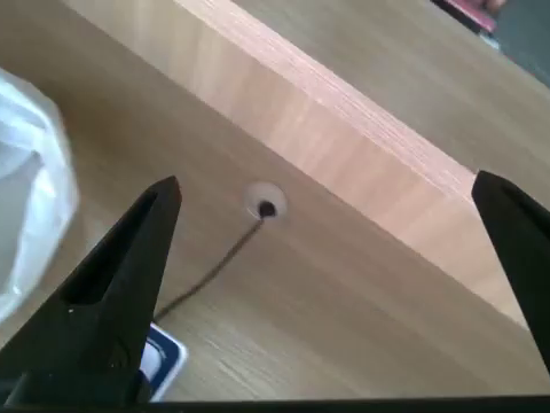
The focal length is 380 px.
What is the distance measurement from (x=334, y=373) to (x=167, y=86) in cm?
44.2

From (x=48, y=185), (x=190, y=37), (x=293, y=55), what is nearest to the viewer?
(x=293, y=55)

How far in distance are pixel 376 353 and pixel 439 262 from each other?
0.17 m

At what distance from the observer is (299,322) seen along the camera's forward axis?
43.9 centimetres

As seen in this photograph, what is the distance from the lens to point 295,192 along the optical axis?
53.0 cm

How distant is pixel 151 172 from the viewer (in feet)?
1.54

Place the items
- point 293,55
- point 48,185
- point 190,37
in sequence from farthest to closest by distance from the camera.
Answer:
1. point 190,37
2. point 48,185
3. point 293,55

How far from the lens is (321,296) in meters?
0.47

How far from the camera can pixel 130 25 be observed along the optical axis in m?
0.51

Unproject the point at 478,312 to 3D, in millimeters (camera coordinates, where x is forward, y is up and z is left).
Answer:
(537, -158, -304)

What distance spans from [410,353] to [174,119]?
1.449 feet

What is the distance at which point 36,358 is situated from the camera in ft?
0.21

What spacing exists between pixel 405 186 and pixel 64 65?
47.1 centimetres

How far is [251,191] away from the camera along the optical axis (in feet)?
1.66

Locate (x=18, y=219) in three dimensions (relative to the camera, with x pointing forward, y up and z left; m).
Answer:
(0.375, -0.013, 0.248)

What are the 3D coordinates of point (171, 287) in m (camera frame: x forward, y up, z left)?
(0.408, -0.087, 0.110)

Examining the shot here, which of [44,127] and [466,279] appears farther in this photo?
[466,279]

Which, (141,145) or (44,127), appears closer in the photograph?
(44,127)

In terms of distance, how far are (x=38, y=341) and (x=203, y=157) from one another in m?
0.45

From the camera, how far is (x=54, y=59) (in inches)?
19.87

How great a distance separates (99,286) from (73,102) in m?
0.48

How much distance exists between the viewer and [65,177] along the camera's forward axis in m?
0.37

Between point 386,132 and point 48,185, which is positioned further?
point 48,185
